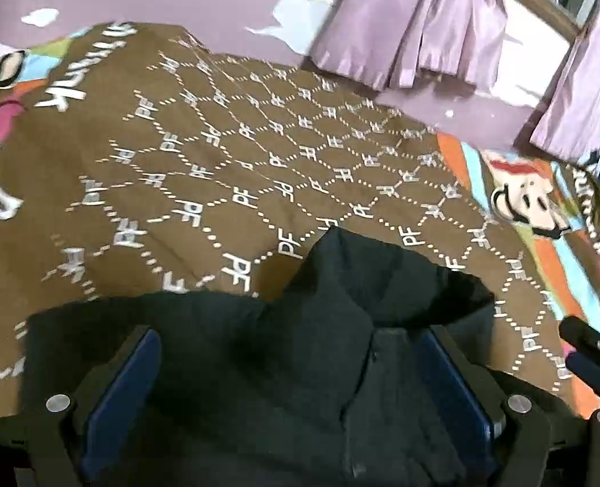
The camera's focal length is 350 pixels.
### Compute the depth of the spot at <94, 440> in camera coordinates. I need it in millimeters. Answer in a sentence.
Along the camera's viewing axis, the spot at <94, 440> is 62 millimeters out.

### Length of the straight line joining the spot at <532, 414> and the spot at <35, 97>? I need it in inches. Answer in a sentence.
The Euclidean distance from the spot at <532, 414> to the spot at <35, 97> measures 24.2 inches.

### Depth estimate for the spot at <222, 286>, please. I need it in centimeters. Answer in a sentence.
The spot at <222, 286> appears at a camera distance of 28.3 centimeters.

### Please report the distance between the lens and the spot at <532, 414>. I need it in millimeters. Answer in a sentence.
From the viewpoint of this photo, the spot at <532, 414> is 66 millimeters away.

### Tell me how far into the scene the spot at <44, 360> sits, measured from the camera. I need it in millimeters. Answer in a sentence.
Along the camera's viewing axis, the spot at <44, 360> is 160 millimeters out.

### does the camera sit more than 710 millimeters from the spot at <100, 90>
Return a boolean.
False

